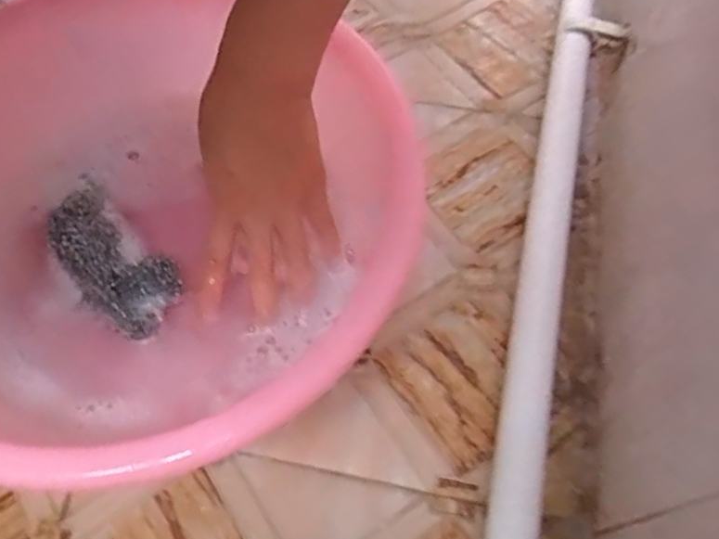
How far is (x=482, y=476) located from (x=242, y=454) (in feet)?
0.473

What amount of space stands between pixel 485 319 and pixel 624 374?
9.5 cm

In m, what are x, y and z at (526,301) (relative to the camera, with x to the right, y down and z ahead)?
(0.097, 0.018, 0.401)

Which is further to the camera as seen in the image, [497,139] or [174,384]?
[497,139]

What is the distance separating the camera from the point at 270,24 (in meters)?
0.342

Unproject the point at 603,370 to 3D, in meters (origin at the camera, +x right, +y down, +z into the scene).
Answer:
(0.147, 0.061, 0.419)

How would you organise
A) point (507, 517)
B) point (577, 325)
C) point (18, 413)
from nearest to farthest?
point (507, 517), point (18, 413), point (577, 325)

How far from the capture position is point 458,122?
52.9 centimetres

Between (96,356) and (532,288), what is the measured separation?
0.270 metres

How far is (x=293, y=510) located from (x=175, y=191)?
9.05 inches

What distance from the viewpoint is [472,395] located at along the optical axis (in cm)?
42.7

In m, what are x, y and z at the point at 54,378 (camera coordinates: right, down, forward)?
(-0.188, 0.067, 0.397)

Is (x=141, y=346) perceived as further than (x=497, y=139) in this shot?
No

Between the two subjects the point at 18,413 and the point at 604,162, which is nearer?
the point at 18,413

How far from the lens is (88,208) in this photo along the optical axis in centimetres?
44.3

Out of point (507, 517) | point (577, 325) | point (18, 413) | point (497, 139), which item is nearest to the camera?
point (507, 517)

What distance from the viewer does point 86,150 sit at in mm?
470

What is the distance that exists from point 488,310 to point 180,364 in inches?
8.05

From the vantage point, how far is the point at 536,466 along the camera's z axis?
352 millimetres

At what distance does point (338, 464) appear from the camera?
0.405 m

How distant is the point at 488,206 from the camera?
494 millimetres

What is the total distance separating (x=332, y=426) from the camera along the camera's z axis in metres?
0.415

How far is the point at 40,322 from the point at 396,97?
10.50 inches
